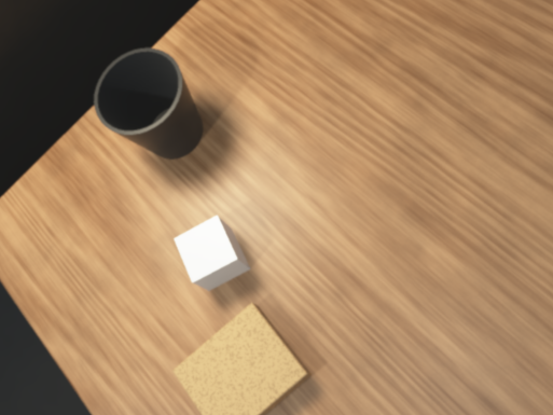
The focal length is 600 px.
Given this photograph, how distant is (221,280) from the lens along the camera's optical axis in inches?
18.20

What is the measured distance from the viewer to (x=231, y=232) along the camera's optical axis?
0.470 meters

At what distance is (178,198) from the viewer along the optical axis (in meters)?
0.501

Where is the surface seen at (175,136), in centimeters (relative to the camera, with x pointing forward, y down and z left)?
(46.7, -5.7, 8.1)

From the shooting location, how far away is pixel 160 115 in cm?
52.5

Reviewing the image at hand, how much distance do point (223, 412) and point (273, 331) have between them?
66 millimetres

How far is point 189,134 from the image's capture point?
1.587 feet

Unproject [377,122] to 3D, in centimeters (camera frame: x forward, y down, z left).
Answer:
(48.1, -6.8, -8.0)

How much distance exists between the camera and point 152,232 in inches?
19.57

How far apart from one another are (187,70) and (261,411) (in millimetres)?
301

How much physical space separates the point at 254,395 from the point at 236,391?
0.013m

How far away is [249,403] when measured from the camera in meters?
0.419

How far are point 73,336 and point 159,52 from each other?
243 millimetres

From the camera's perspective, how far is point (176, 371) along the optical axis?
0.437 meters
